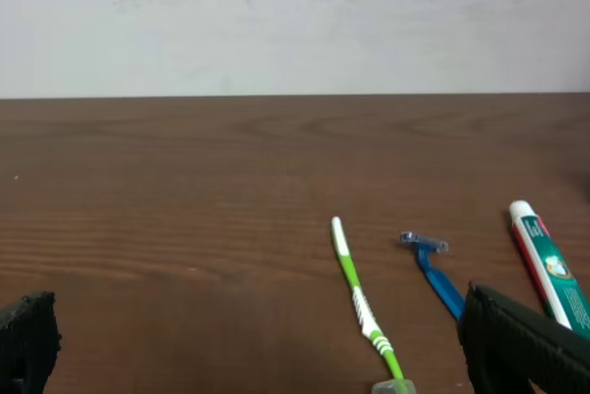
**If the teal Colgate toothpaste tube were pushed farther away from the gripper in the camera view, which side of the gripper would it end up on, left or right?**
Right.

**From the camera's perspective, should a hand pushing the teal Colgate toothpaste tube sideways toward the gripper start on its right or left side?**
Right.

